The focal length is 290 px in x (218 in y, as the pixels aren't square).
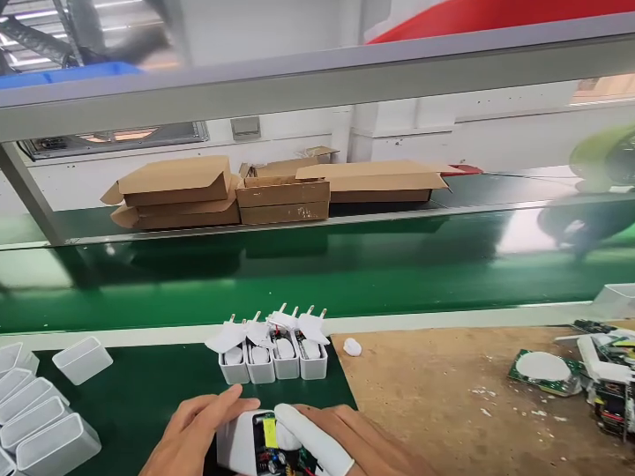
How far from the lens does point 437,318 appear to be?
0.520 metres

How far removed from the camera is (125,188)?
635mm

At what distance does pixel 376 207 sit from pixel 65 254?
1.028 metres

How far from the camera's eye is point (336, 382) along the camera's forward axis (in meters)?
0.395

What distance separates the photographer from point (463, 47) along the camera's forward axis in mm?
287

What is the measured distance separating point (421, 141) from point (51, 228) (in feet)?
6.657

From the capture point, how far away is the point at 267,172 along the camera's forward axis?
1704mm

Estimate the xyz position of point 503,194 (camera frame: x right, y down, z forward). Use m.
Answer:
(0.593, -0.201, 1.200)

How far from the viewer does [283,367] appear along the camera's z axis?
368mm

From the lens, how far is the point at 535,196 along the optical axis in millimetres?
1171

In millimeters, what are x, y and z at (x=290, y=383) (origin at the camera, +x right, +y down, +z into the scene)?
(-38, 249, 396)

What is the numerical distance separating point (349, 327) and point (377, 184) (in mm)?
632

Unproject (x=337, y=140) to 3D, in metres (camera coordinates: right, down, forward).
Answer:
(0.117, -0.869, 2.054)

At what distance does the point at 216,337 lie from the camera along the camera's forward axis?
1.129ft

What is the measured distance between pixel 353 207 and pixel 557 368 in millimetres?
666

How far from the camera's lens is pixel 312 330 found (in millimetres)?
377
